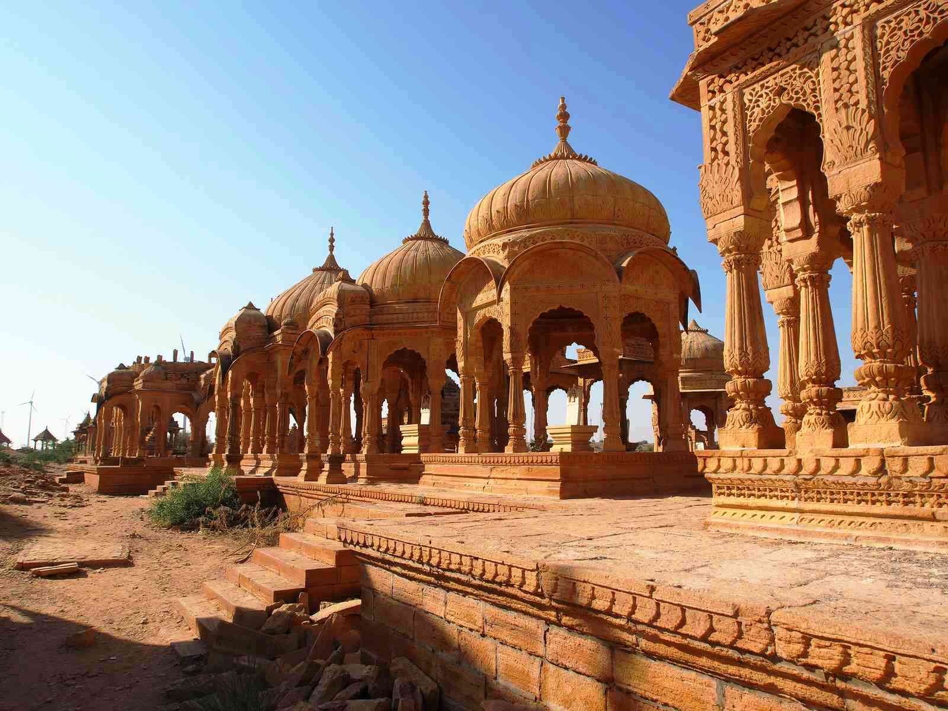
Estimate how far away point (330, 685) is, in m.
3.938
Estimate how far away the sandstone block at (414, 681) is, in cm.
399.4
